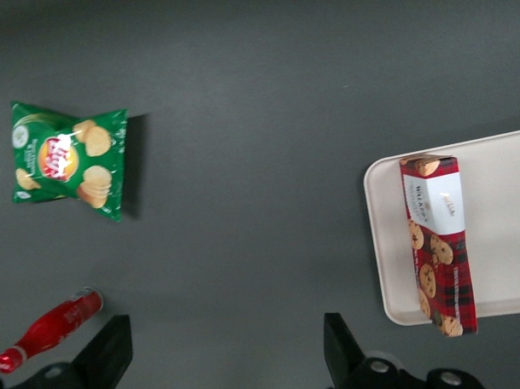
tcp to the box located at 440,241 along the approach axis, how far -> Still 0.249m.
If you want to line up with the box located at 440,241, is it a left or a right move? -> From what I can see, right.
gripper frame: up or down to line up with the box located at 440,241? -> Shift down.
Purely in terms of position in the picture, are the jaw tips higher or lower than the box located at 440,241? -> The jaw tips are lower in the picture.
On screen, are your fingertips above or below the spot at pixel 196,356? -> The fingertips appear above the spot at pixel 196,356 in the image.
